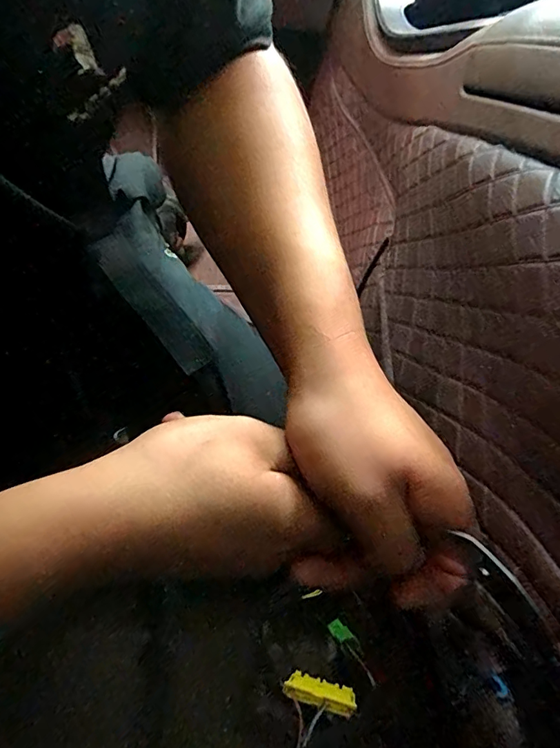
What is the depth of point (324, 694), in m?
0.33
